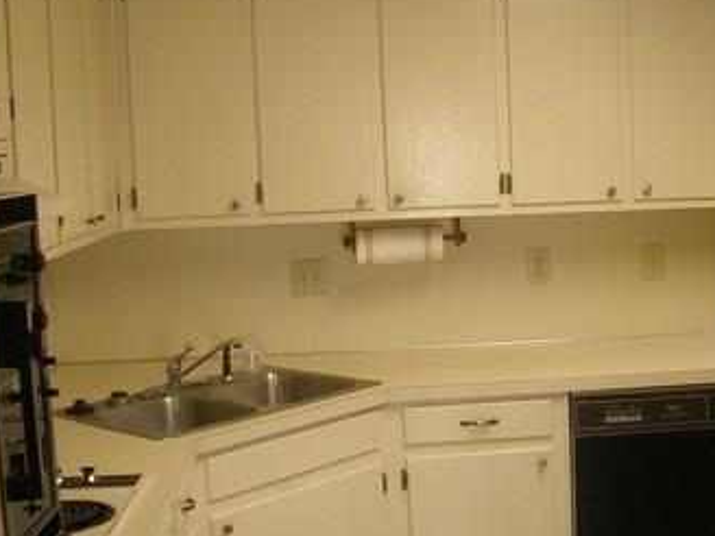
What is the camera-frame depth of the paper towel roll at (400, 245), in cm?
396.5
